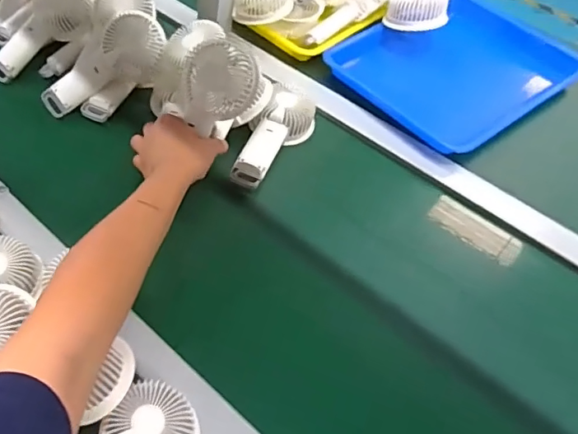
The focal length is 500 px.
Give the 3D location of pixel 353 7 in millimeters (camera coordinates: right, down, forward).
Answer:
(88, -314, 820)

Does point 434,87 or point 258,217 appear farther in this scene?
point 434,87

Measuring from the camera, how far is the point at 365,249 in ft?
2.227

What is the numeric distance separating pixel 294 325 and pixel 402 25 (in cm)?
53.3

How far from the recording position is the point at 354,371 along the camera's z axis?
53.7cm

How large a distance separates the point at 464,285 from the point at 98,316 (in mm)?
453

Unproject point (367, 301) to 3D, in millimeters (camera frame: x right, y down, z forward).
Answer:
(79, 91, 556)

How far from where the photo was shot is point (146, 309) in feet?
1.682

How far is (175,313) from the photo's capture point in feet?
1.735

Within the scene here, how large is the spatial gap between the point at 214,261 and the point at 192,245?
31mm

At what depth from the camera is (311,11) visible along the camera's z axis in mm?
806

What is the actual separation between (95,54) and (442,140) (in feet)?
1.565

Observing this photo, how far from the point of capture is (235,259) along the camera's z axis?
0.557 meters

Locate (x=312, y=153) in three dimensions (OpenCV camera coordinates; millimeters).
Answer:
(27, -85, 718)

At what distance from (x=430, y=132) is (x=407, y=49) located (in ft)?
0.579

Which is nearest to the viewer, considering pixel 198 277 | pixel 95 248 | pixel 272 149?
pixel 95 248

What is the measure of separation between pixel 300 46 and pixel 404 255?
0.357 m

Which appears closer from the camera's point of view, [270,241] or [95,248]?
[95,248]

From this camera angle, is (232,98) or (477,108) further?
(477,108)

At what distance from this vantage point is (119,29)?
64.0 centimetres

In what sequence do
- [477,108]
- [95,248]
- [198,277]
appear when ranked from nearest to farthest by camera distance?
[95,248], [198,277], [477,108]

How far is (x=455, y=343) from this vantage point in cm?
63.0

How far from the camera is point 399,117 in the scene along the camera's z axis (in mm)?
763
